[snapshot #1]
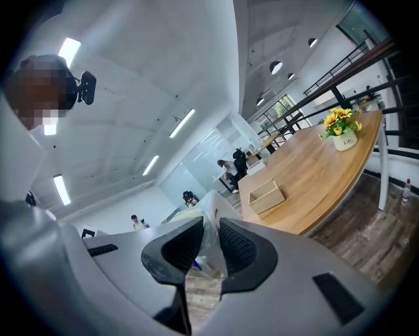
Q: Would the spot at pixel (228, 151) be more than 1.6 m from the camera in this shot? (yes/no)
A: yes
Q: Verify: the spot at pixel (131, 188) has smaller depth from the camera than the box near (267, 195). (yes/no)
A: no
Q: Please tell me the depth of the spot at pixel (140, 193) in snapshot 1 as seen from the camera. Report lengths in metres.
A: about 4.17 m
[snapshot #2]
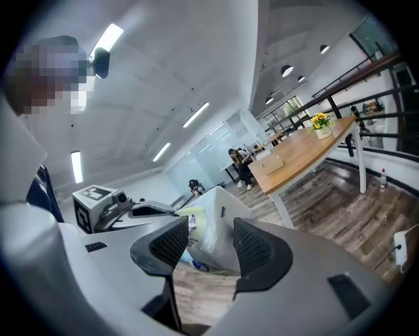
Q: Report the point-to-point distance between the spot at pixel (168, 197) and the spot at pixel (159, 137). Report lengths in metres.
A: about 2.94 m
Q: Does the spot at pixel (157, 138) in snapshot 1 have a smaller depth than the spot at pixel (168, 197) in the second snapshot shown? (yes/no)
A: yes
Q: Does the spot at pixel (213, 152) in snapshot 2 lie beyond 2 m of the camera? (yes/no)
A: yes
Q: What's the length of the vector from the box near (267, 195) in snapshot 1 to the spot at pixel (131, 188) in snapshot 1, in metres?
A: about 4.95 m
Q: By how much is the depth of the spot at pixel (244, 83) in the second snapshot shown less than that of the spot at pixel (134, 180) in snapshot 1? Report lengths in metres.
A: 1.69 m
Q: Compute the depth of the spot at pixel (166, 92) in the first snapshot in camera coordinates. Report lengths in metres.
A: about 2.36 m
